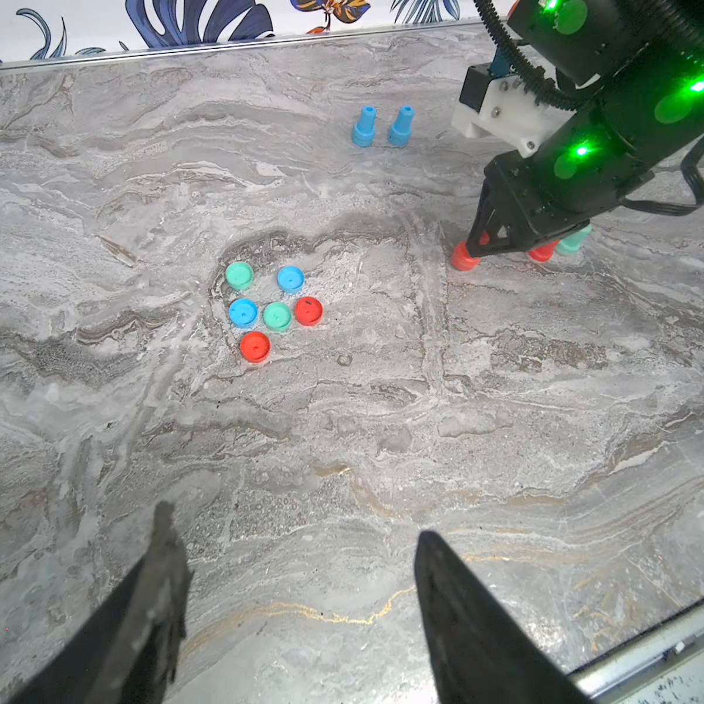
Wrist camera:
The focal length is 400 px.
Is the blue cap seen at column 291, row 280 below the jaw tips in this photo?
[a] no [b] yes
[a]
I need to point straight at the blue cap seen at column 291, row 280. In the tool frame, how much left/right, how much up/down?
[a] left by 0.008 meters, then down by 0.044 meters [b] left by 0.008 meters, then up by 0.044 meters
[a]
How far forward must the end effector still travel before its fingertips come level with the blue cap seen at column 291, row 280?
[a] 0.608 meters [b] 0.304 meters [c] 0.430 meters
[b]
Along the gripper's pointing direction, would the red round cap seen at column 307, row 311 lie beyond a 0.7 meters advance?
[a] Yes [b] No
[b]
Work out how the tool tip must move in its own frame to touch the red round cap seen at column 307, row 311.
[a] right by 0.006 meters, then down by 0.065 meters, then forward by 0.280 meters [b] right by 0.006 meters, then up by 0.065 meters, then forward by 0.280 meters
[a]
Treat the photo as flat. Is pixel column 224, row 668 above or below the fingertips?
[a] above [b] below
[b]
